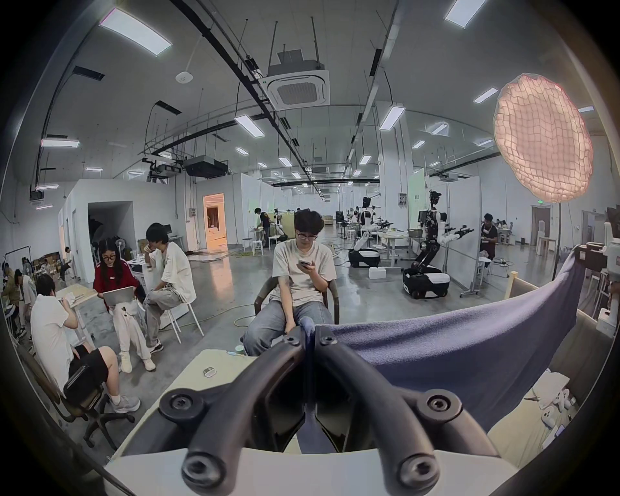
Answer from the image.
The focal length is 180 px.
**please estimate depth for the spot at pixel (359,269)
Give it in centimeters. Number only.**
389.8

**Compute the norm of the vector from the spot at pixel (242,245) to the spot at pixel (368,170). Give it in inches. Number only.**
235.0

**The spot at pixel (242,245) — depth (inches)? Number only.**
267.7

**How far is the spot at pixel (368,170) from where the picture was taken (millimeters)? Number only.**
6971

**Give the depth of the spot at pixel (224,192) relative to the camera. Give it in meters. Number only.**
6.520

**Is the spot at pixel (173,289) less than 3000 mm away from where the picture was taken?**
yes

